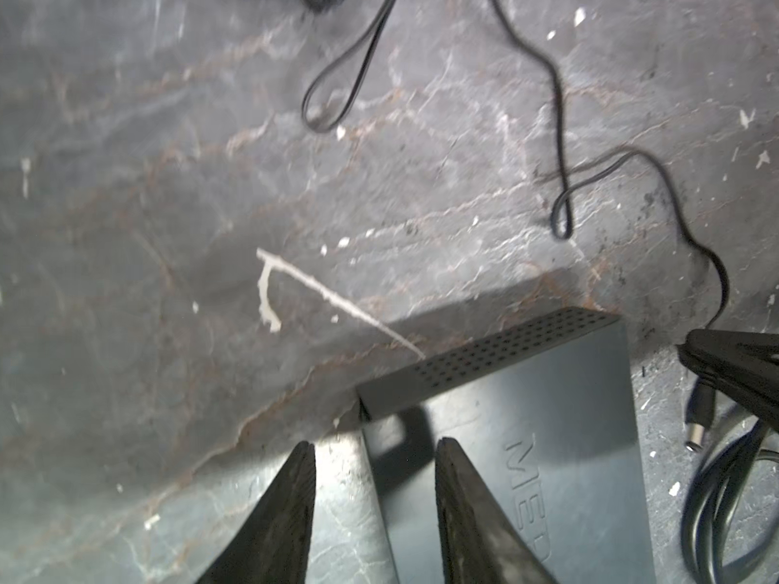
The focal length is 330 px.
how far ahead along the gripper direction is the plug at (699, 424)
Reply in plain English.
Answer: About 0.029 m along the axis.
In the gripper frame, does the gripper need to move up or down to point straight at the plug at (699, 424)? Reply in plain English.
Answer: It's down in the gripper's frame.
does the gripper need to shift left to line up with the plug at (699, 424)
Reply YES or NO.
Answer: NO
